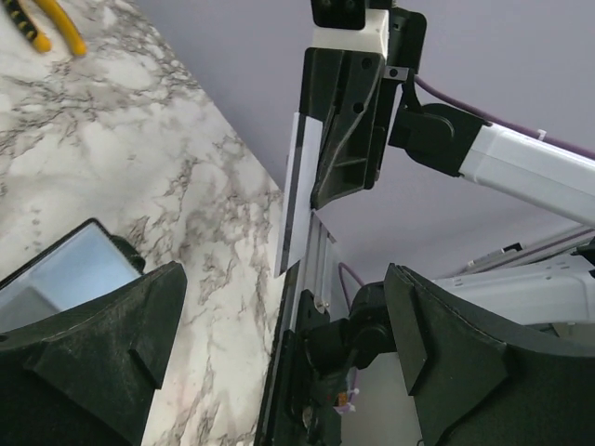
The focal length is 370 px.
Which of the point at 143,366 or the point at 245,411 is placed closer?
the point at 143,366

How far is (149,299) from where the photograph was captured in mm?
115

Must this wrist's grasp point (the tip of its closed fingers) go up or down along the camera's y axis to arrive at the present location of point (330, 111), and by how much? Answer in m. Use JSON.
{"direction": "up", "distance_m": 0.102}

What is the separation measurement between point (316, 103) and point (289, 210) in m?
0.103

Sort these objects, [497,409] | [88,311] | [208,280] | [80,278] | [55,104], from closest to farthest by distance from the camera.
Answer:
1. [497,409]
2. [88,311]
3. [80,278]
4. [55,104]
5. [208,280]

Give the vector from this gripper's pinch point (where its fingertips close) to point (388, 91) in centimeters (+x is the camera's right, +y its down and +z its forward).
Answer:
(7.4, -12.3, 12.9)

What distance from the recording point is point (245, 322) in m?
0.413

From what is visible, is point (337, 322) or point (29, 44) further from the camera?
point (337, 322)

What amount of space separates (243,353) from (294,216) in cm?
23.9

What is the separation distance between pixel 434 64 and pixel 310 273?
0.376m

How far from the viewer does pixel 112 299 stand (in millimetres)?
105

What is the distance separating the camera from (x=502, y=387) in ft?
0.214

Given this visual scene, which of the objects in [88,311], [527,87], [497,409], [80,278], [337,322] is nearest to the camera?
[497,409]

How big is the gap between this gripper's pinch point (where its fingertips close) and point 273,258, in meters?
0.385

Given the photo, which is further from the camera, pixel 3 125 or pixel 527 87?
pixel 527 87

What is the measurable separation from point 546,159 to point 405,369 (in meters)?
0.296

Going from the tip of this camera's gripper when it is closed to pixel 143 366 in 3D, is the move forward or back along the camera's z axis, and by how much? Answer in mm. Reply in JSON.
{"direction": "back", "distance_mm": 37}

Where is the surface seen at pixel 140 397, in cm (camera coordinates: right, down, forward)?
(-4.9, 5.2, 11.0)

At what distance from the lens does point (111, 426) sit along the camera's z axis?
9.3 cm

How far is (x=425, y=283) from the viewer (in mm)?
119

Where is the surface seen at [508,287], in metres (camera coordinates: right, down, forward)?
(0.216, 0.063, 0.377)

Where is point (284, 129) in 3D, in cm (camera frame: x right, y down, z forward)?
(-2.9, -17.0, 63.2)

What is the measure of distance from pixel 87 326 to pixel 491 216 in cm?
73.4

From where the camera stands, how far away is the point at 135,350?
0.106 m

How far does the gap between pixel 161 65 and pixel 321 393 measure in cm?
48.8

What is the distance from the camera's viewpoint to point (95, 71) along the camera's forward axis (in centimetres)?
38.0

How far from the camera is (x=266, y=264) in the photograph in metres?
0.507
